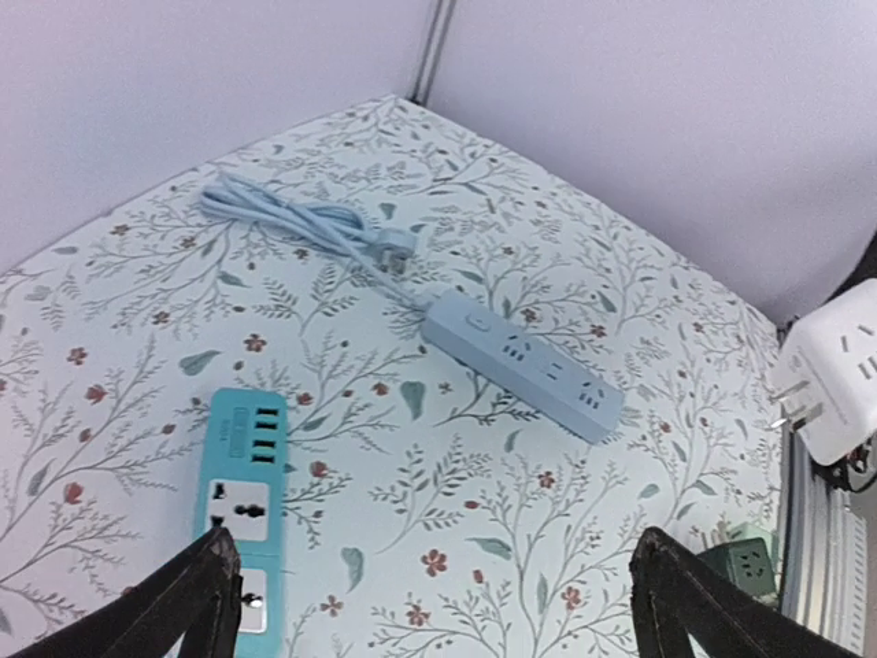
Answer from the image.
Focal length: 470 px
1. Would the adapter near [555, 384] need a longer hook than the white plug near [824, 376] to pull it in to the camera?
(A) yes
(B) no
(A) yes
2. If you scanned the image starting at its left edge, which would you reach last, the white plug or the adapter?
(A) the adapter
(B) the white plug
(B) the white plug
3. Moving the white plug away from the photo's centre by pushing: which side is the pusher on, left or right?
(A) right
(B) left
(B) left
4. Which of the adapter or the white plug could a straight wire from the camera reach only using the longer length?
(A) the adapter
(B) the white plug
(A) the adapter
